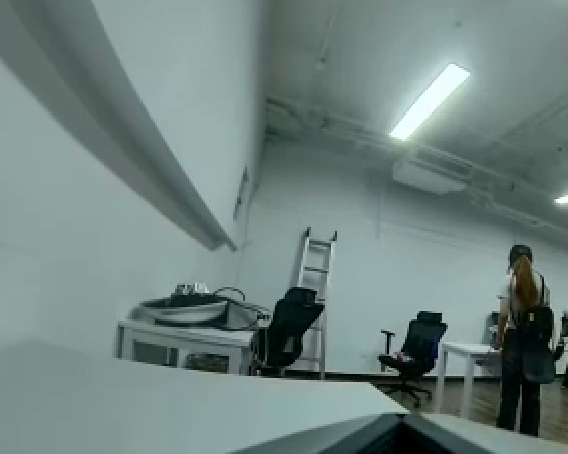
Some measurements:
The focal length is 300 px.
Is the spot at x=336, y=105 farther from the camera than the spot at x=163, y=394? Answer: Yep
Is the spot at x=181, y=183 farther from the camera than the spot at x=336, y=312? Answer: Nope
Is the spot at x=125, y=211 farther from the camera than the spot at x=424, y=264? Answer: Nope
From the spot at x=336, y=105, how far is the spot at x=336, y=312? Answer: ~2.48m
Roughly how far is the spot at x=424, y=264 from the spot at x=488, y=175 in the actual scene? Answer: ~1.68m
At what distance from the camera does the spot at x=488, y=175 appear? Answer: ~3.71m
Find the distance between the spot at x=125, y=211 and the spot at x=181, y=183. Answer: ~0.39m
